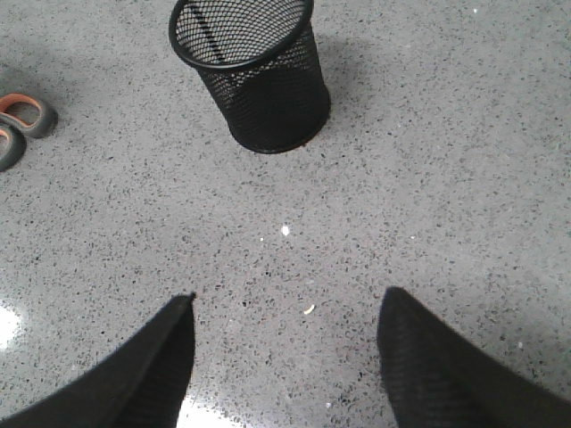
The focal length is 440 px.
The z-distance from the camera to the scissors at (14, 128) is 0.388 m.
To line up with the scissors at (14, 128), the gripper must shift left.
